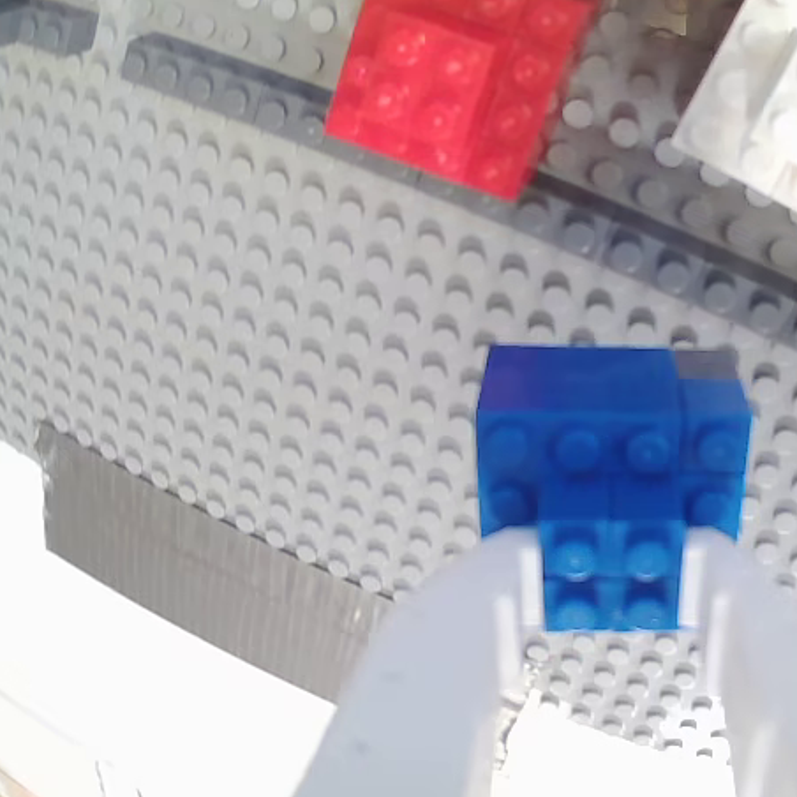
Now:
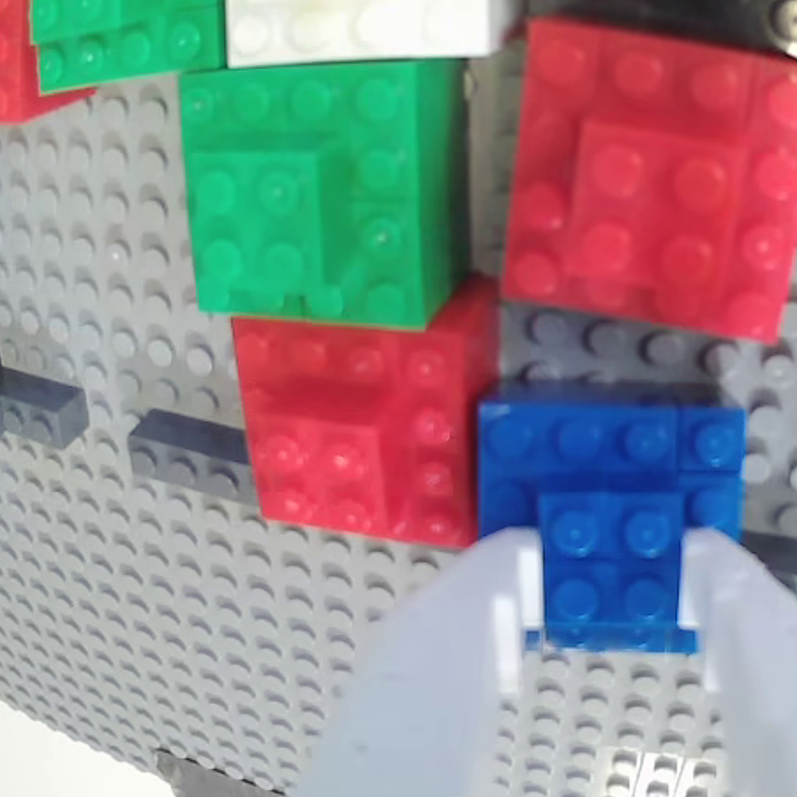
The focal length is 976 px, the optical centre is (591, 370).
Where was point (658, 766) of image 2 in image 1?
hidden
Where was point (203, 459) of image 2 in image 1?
[190, 64]
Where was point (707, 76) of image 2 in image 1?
out of view
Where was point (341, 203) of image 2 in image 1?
out of view
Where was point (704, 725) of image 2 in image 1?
hidden
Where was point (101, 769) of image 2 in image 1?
out of view
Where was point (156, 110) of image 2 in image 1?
out of view
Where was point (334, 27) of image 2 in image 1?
out of view
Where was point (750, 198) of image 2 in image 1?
out of view
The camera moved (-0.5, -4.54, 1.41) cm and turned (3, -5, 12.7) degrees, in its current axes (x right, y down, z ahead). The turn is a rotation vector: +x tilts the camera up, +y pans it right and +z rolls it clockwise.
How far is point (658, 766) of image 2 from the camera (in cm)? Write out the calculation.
In image 1: hidden, so can't triangulate
Estimated depth ~ 17.2 cm
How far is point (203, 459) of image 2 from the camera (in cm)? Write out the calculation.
In image 1: (190, 64)
Lens distortion: too large to triangulate
Estimated depth ~ 14.4 cm
